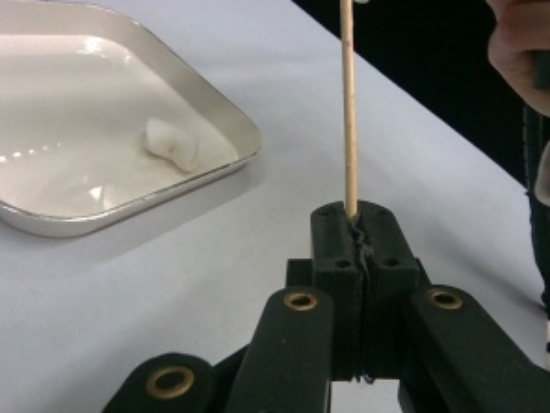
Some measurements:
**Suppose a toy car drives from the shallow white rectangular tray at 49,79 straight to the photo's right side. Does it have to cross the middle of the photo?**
Yes.

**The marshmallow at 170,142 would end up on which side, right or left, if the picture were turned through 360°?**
Left.

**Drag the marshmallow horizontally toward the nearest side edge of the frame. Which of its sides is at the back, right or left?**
Right.

